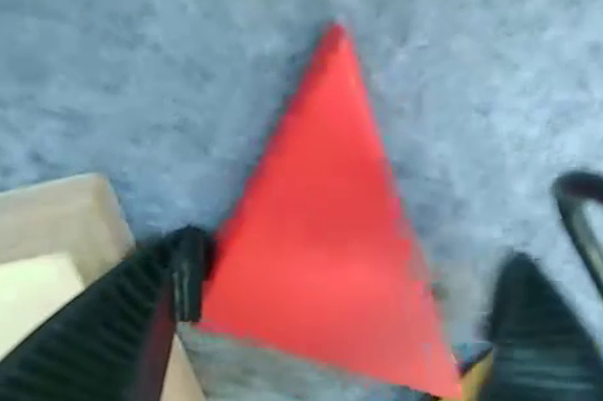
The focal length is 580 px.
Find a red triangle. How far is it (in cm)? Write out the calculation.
Location: (320, 278)
Opposite edges: (216, 267), (400, 209)
Span in the image = √((400 - 216)² + (267 - 209)²) = 193 px
True span ≈ 3.7 cm
Distance from the camera = focal length × true span / span in the image = 580 × 3.7 / 193 = 11.1 cm
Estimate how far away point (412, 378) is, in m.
0.124
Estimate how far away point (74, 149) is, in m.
0.110
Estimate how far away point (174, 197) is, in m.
0.116
